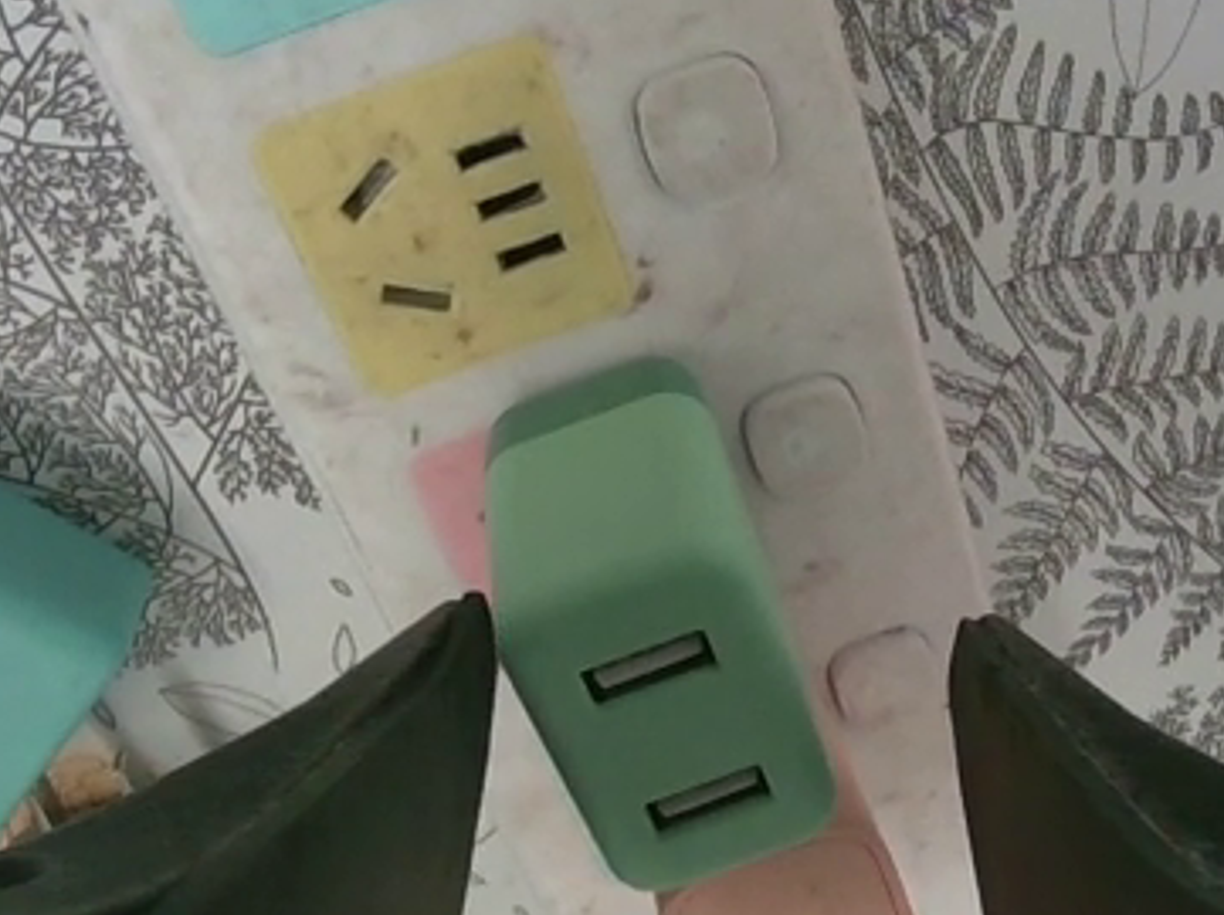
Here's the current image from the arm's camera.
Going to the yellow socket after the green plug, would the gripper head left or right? left
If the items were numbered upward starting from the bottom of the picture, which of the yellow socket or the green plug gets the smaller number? the green plug
